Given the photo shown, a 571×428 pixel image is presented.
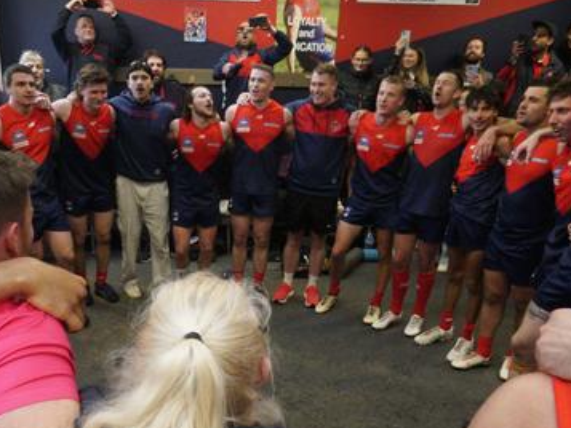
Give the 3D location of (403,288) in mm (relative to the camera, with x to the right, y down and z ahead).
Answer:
(889, 570, 3921)

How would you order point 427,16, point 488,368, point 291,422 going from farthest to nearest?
point 427,16
point 488,368
point 291,422

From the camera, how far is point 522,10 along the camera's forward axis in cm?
764

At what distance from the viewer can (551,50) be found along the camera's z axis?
267 inches

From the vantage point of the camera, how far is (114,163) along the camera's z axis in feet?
14.0

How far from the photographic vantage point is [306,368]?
10.7 feet

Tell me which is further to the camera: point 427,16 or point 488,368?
point 427,16

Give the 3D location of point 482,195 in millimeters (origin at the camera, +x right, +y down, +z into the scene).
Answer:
(1272, -104, 3457)

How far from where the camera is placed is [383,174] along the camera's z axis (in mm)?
3973

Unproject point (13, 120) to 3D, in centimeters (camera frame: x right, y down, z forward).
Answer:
(-185, -62, 366)

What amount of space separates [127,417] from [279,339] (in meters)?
3.02

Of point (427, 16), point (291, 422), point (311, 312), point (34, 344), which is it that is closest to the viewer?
point (34, 344)

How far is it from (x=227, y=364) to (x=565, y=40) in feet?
25.4

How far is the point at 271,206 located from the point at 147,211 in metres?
1.00

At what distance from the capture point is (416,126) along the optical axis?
3853mm

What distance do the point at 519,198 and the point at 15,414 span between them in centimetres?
302

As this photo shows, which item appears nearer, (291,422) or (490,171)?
(291,422)

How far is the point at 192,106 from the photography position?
4224 mm

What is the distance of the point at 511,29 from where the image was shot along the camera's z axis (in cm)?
767

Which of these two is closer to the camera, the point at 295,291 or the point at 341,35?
the point at 295,291

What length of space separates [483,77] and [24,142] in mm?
5465

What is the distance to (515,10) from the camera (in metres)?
7.64

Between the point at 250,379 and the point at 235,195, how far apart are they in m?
3.53
